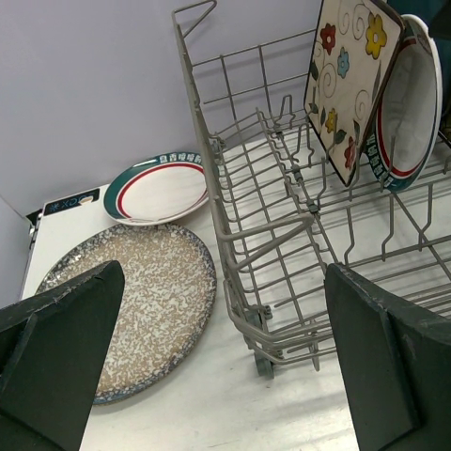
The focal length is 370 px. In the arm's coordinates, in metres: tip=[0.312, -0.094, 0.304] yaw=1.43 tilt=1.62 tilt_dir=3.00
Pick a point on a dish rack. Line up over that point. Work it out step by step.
Dish rack: pixel (447, 243)
Going straight down, the gripper lands at: (288, 440)
Gap right in the image ≈ 0.214 m
Gap up in the image ≈ 0.202 m
Image right, in the arm's axes = (cos(yaw), sin(yaw)) = (cos(1.43), sin(1.43)) = (0.140, 0.990)
Image up, in the arm's axes = (-sin(yaw), cos(yaw)) = (-0.990, 0.140)
Move = gap right * image right + gap up * image up = 0.214 * (0.140, 0.990) + 0.202 * (-0.990, 0.140) = (-0.170, 0.240) m
New position = tip + move = (0.312, -0.094) + (-0.170, 0.240) = (0.142, 0.146) m
Distance to move = sqrt((-0.170)^2 + 0.240^2) = 0.294 m
Already lined up (within 0.02 m)? 0.294 >= 0.02, so no
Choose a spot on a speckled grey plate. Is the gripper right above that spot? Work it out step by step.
Speckled grey plate: pixel (165, 262)
Going straight down, the gripper lands at: (288, 440)
Gap right in the image ≈ -0.157 m
Gap up in the image ≈ 0.232 m
Image right, in the arm's axes = (cos(yaw), sin(yaw)) = (cos(1.43), sin(1.43)) = (0.140, 0.990)
Image up, in the arm's axes = (-sin(yaw), cos(yaw)) = (-0.990, 0.140)
Move = gap right * image right + gap up * image up = -0.157 * (0.140, 0.990) + 0.232 * (-0.990, 0.140) = (-0.252, -0.123) m
New position = tip + move = (0.312, -0.094) + (-0.252, -0.123) = (0.060, -0.217) m
Distance to move = sqrt((-0.252)^2 + (-0.123)^2) = 0.280 m
Lined up (within 0.02 m)? 0.280 >= 0.02, so no
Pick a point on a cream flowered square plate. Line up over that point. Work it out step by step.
Cream flowered square plate: pixel (358, 35)
Going straight down, the gripper lands at: (288, 440)
Gap right in the image ≈ 0.134 m
Gap up in the image ≈ 0.372 m
Image right, in the arm's axes = (cos(yaw), sin(yaw)) = (cos(1.43), sin(1.43)) = (0.140, 0.990)
Image up, in the arm's axes = (-sin(yaw), cos(yaw)) = (-0.990, 0.140)
Move = gap right * image right + gap up * image up = 0.134 * (0.140, 0.990) + 0.372 * (-0.990, 0.140) = (-0.350, 0.185) m
New position = tip + move = (0.312, -0.094) + (-0.350, 0.185) = (-0.038, 0.091) m
Distance to move = sqrt((-0.350)^2 + 0.185^2) = 0.396 m
Already lined up (within 0.02 m)? 0.396 >= 0.02, so no
